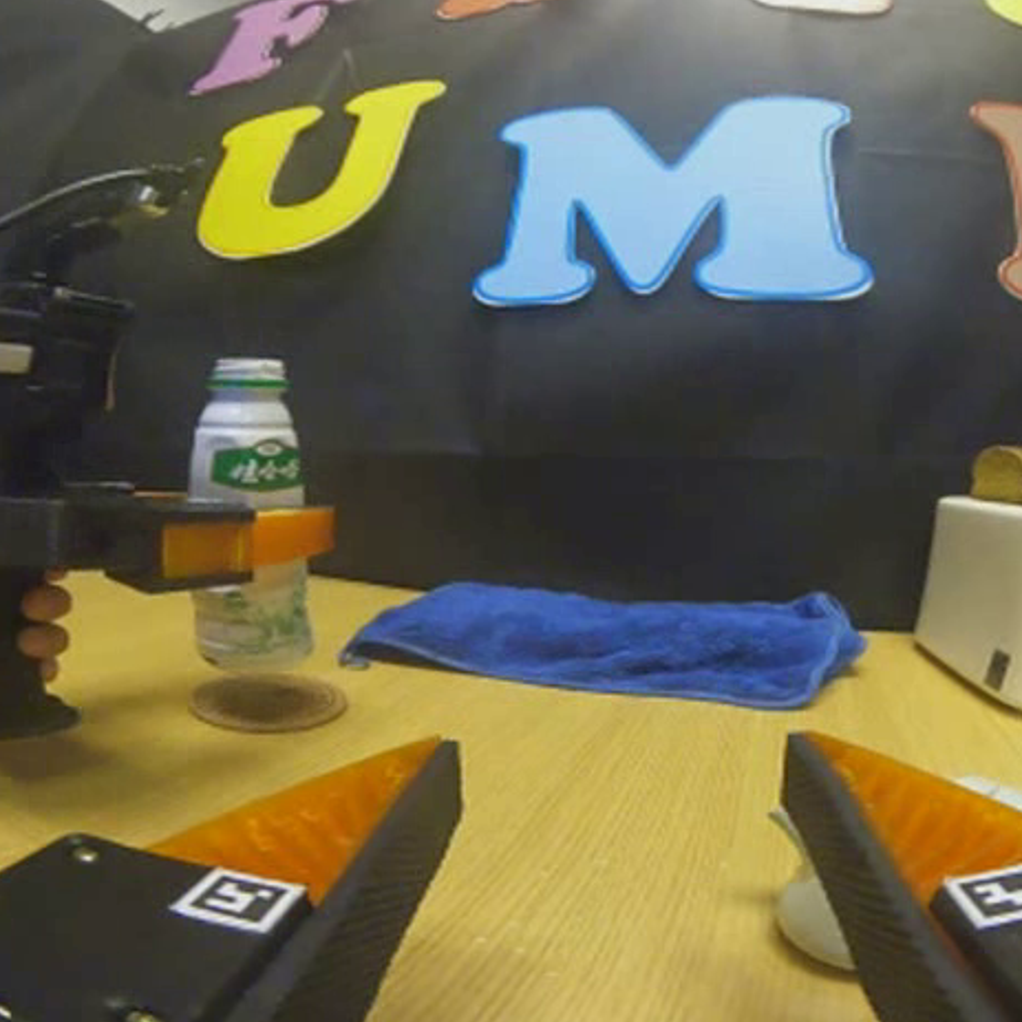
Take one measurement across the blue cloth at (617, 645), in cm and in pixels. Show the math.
Real span ≈ 34.0 cm
Edge pixels: (357, 637), (860, 653)
Apparent span = √((860 − 357)² + (653 − 637)²) = 503 px
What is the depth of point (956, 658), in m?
0.463
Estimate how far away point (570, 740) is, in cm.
35.6
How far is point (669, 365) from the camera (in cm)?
57.9
